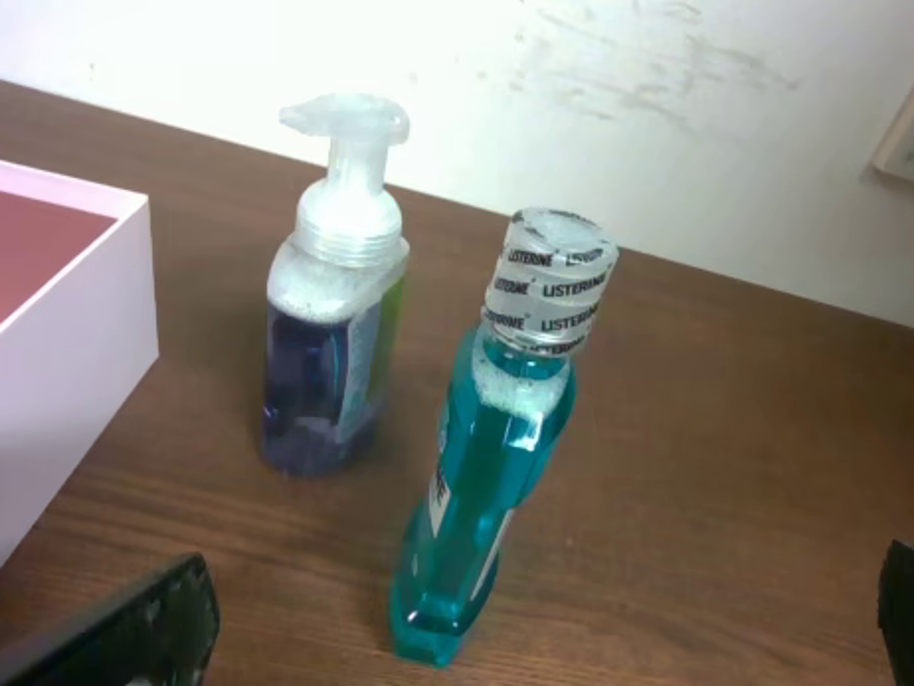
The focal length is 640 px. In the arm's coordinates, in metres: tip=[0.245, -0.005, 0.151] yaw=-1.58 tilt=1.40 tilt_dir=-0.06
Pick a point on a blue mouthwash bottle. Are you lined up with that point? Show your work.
Blue mouthwash bottle: pixel (513, 386)
Going straight down, the gripper lands: below the image
Offset right in the image ~ 0.006 m
Offset up in the image ~ 0.089 m
Image right, in the arm's axes = (cos(yaw), sin(yaw)) = (cos(-1.58), sin(-1.58)) = (-0.009, -1.000)
Image up, in the arm's axes = (-sin(yaw), cos(yaw)) = (1.000, -0.009)
Move = offset right * image right + offset up * image up = 0.006 * (-0.009, -1.000) + 0.089 * (1.000, -0.009) = (0.089, -0.007) m
Target = tip + move = (0.245, -0.005) + (0.089, -0.007) = (0.334, -0.012) m
Distance to move = sqrt(0.089**2 + (-0.007)**2) = 0.089 m
Lined up (within 0.02 m)? 0.089 >= 0.02, so no
